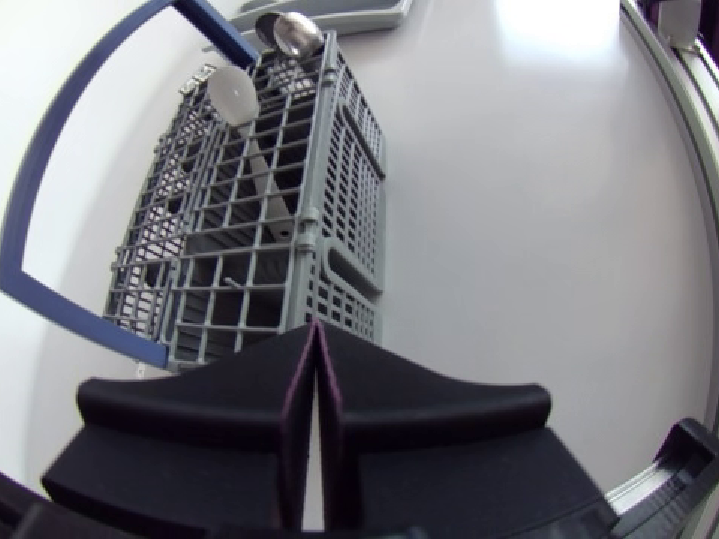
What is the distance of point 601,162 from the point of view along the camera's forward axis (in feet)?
0.684

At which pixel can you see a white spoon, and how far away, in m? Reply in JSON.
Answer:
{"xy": [234, 92], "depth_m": 0.168}

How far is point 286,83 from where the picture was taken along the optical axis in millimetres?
187

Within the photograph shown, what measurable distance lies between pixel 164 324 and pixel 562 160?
0.963 ft

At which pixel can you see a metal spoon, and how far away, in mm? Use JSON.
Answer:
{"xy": [292, 35], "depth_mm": 177}

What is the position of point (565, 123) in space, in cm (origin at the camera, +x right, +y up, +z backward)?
(17.9, 11.7, -23.1)

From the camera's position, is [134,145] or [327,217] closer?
[327,217]

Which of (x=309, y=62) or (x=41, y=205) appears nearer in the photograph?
(x=309, y=62)

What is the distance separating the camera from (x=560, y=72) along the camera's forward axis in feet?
0.809

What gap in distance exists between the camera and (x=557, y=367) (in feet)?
0.593

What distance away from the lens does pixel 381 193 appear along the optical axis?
260 millimetres

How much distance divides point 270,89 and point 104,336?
0.569 feet

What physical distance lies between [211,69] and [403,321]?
41.5cm

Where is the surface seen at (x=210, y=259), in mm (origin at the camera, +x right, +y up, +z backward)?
(-74, 4, -157)

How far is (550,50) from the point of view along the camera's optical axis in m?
0.259

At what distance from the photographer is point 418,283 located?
0.772 feet

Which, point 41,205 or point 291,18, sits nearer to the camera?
point 291,18

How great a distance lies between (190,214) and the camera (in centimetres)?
16.7

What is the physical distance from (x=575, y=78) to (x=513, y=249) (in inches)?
7.69

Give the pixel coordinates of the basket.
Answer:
(301,195)
